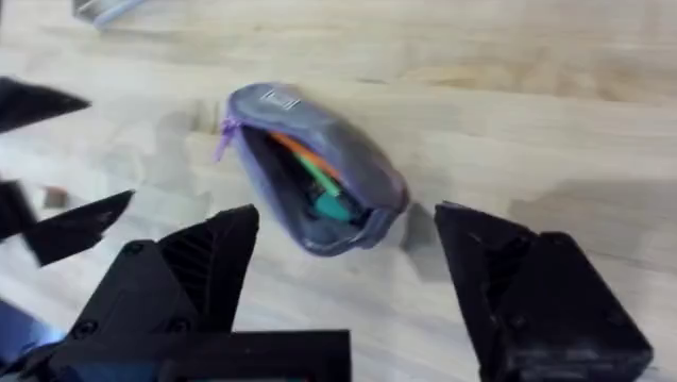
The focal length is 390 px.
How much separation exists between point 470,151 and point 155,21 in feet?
1.622

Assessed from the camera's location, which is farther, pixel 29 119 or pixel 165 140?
pixel 165 140

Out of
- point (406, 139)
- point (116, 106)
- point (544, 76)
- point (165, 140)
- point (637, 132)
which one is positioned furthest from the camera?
point (116, 106)

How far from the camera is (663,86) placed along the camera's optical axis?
31.8 cm

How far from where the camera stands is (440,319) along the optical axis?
38.8cm

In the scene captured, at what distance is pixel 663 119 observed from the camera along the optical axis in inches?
12.50

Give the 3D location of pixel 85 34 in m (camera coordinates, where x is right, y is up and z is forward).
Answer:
(-0.418, 0.259, 0.645)

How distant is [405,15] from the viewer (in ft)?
1.362

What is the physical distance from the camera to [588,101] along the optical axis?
13.41 inches

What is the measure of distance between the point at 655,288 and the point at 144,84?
656 mm

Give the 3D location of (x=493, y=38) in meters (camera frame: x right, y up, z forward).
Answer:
(0.152, 0.149, 0.376)

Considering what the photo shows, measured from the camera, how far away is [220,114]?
51.7 cm

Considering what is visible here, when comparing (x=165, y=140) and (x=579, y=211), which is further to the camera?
(x=165, y=140)

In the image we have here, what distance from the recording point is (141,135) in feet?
1.899

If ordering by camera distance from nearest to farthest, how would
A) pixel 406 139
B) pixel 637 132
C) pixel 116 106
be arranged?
pixel 637 132
pixel 406 139
pixel 116 106

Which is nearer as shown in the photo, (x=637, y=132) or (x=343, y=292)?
(x=637, y=132)

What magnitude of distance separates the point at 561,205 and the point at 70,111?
0.482 metres

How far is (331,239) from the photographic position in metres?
0.377

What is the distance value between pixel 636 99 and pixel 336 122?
26.1 cm

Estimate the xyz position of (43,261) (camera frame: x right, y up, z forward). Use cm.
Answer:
(-28.5, -6.8, 37.9)

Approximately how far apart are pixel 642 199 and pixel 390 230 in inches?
8.72

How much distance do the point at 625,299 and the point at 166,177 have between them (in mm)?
548

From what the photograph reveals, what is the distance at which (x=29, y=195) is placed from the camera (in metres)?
0.692
